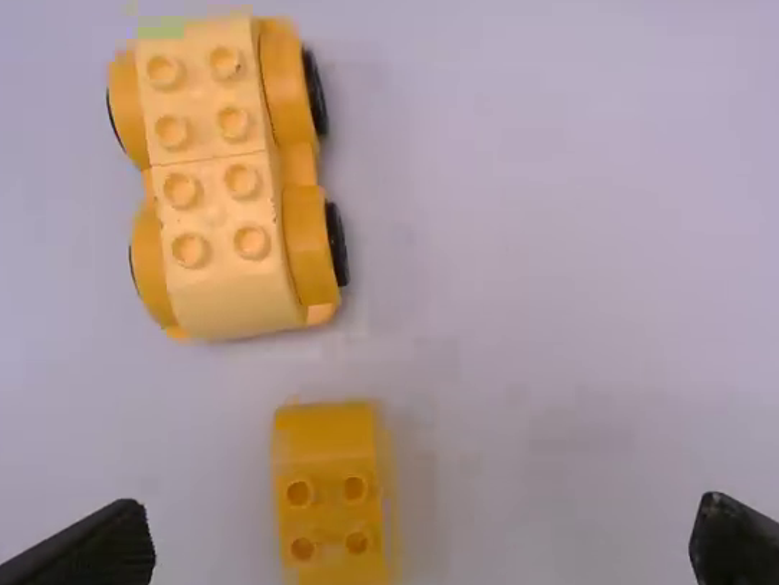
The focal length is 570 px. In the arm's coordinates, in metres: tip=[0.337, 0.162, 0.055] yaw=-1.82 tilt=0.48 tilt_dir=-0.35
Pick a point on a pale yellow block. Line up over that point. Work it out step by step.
Pale yellow block: pixel (201, 92)
Spot straight below the gripper: (406, 432)
Gap right in the picture ≈ -0.055 m
Gap up in the picture ≈ 0.098 m
Picture right, in the arm's axes = (cos(yaw), sin(yaw)) = (cos(-1.82), sin(-1.82)) = (-0.247, -0.969)
Picture up, in the arm's axes = (-sin(yaw), cos(yaw)) = (0.969, -0.247)
Move = gap right · picture right + gap up · picture up = -0.055 · (-0.247, -0.969) + 0.098 · (0.969, -0.247) = (0.109, 0.029) m
Goal = tip + move = (0.337, 0.162) + (0.109, 0.029) = (0.446, 0.191) m
Distance to move = √(0.109² + 0.029²) = 0.113 m
Lined up to begin with (within 0.02 m)? 0.113 ≥ 0.02, so no
